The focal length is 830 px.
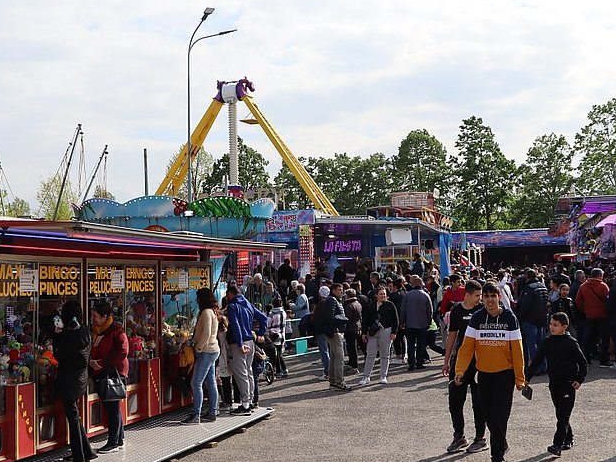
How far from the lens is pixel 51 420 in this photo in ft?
28.3

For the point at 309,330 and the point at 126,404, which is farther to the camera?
the point at 309,330

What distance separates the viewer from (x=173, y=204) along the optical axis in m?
25.0

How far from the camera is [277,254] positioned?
27.7 m

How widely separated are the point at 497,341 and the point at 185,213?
702 inches

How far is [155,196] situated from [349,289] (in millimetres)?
12157

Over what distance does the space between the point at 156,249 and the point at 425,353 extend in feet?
20.5

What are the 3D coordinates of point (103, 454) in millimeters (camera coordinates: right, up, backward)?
(-2107, -2302, -8557)

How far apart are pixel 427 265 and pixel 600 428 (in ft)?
41.1

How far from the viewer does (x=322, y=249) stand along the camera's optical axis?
2938 centimetres

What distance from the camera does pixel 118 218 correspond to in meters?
25.9

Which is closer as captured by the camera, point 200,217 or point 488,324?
point 488,324

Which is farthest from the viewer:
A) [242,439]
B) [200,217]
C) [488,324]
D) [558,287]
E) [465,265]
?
[465,265]

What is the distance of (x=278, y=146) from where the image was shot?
4338 centimetres

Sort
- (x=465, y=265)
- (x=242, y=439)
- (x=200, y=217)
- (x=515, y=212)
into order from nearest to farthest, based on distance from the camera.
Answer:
1. (x=242, y=439)
2. (x=200, y=217)
3. (x=465, y=265)
4. (x=515, y=212)

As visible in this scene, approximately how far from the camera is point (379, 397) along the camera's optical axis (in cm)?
1222

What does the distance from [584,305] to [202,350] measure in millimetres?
7689

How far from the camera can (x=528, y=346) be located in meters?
13.4

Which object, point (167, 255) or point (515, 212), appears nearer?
point (167, 255)

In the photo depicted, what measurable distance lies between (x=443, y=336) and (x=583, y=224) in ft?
43.4

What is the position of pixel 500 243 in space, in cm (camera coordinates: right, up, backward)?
(1185, -76, -5115)

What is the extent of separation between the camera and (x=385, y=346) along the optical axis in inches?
535

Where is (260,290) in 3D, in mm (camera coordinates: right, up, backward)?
(-1075, -1344, -18731)
